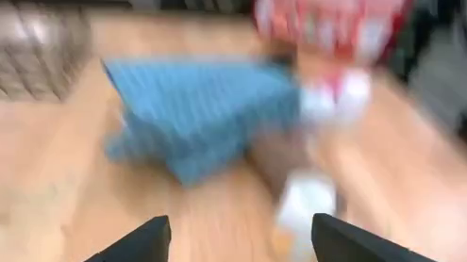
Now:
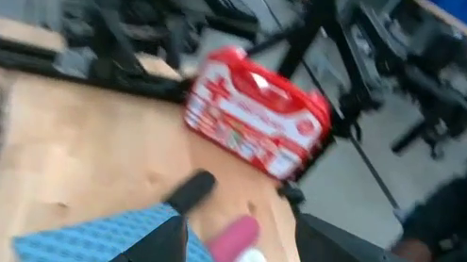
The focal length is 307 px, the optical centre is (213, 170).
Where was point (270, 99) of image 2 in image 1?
out of view
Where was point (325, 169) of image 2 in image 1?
hidden
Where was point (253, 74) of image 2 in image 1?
out of view
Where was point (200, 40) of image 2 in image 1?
out of view
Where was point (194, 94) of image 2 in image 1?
out of view
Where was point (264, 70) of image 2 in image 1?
out of view
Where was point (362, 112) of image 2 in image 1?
out of view
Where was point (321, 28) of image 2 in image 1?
out of view
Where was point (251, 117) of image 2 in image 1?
out of view
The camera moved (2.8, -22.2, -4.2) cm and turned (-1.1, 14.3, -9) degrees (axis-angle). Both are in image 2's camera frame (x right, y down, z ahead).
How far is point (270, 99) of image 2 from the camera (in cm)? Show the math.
Same point in image 1: out of view, so can't triangulate
Estimated depth ~ 51.6 cm
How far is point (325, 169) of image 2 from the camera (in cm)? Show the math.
Same point in image 1: hidden, so can't triangulate
Estimated depth ~ 213.9 cm
